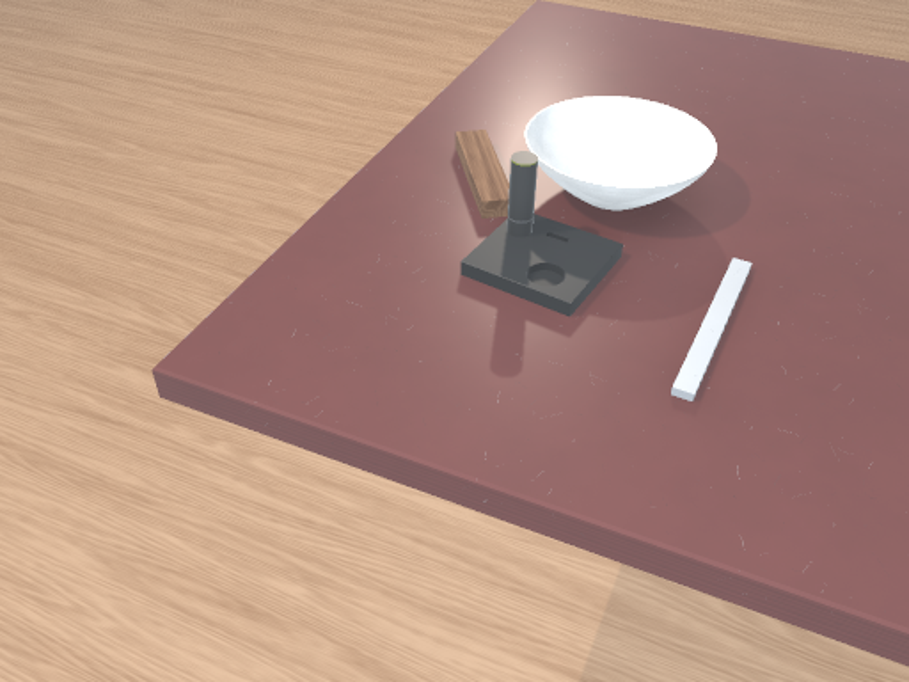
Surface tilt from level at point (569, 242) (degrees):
2
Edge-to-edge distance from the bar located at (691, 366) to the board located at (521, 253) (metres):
0.08
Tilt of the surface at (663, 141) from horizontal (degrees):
46
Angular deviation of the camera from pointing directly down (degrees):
49
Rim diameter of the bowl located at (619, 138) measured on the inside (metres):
0.15
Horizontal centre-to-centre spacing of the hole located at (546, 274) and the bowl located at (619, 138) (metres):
0.15
